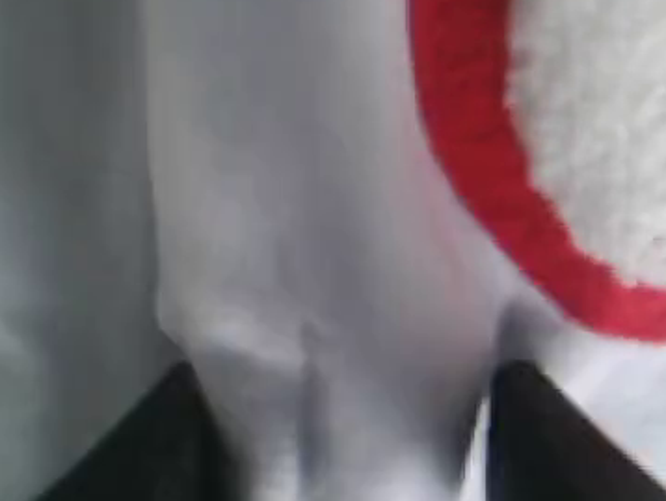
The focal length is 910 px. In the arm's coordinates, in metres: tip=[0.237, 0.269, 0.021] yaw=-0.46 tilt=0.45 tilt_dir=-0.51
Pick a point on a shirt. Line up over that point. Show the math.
Shirt: at (281, 138)
Where the gripper would land: (350, 414)
Error right in the image: about -0.008 m
Error up in the image: about 0.038 m
Image right, in the arm's axes = (cos(yaw), sin(yaw)) = (cos(-0.46), sin(-0.46)) = (0.896, -0.444)
Image up, in the arm's axes = (-sin(yaw), cos(yaw)) = (0.444, 0.896)
Move = error right * image right + error up * image up = -0.008 * (0.896, -0.444) + 0.038 * (0.444, 0.896) = (0.010, 0.038) m
New position = tip + move = (0.237, 0.269) + (0.010, 0.038) = (0.247, 0.307) m
Length of the move = sqrt(0.010^2 + 0.038^2) = 0.039 m
Already lined up (within 0.02 m)? 0.039 >= 0.02, so no
